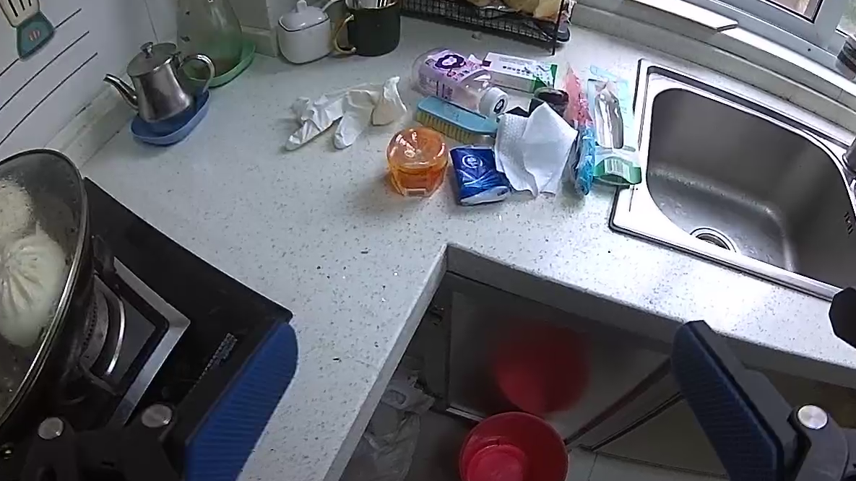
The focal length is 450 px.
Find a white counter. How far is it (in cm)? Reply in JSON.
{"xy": [330, 227], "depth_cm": 44.7}
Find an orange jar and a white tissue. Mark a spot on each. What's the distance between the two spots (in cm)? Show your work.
Orange jar: pixel (413, 162), depth ≈ 45.0 cm
White tissue: pixel (536, 144), depth ≈ 49.4 cm
Offset across the image ≈ 13.3 cm
Depth offset = 49.4 − 45.0 = 4.4 cm
Straight-line distance = √(offset across the image² + depth offset²) = √(13.3² + 4.4²) = 14.0 cm
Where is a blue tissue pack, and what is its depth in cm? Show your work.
Location: (478, 177)
Opposite edges: (452, 178), (499, 171)
Size in the image = √((499 − 452)² + (178 − 171)²) = 48 px
Actual size ≈ 5.4 cm
Distance = focal length × actual size / size in the image = 450 × 5.4 / 48 = 50.6 cm
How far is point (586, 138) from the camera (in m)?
0.516
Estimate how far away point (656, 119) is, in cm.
75.4
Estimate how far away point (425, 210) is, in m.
0.473
